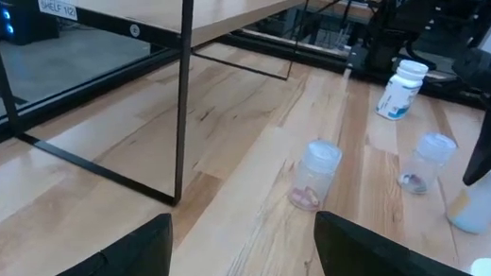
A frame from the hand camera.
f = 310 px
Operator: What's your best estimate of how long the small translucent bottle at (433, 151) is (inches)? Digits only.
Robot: 2.7
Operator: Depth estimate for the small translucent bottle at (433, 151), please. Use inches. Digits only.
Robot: 12.3
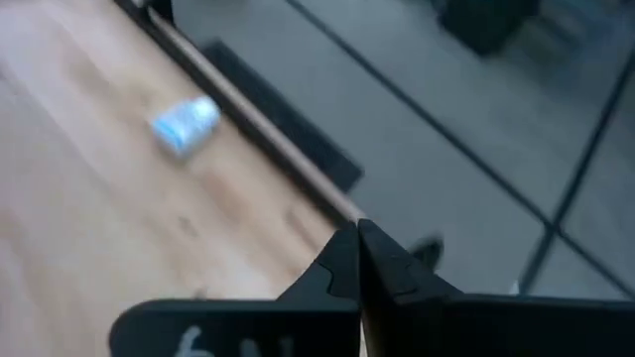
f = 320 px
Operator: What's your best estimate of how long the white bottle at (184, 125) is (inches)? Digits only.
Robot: 4.1
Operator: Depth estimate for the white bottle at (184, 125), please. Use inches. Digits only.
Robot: 16.8
